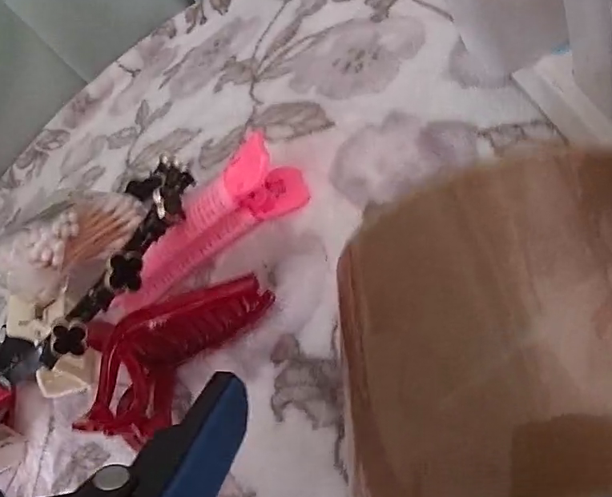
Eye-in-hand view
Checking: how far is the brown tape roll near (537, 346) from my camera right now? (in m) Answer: Roughly 0.059 meters.
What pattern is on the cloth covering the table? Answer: The cloth has a pattern of flowers and leaves.
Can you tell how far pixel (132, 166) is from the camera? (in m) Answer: Maybe 0.301 meters.
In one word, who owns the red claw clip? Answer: Unknown
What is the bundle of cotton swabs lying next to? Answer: The cotton swabs are next to a dark band with flower-shaped decorations.
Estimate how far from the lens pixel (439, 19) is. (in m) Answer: Estimated at 0.218 meters.
